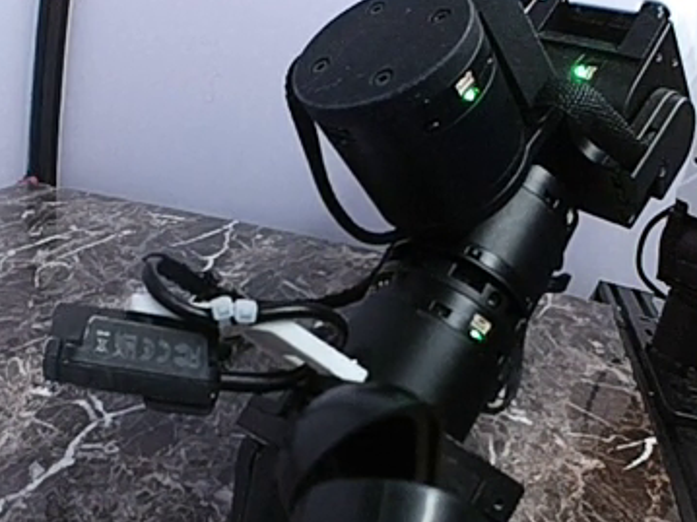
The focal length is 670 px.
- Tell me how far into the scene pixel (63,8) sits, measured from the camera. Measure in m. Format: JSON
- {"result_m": 0.771}
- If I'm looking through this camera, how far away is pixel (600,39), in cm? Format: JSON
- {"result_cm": 24.8}
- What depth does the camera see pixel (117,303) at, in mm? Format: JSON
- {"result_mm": 487}
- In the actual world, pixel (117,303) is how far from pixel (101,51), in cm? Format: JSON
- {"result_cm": 45.3}
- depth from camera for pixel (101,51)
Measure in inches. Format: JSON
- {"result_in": 31.2}
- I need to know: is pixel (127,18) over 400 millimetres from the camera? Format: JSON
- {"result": true}
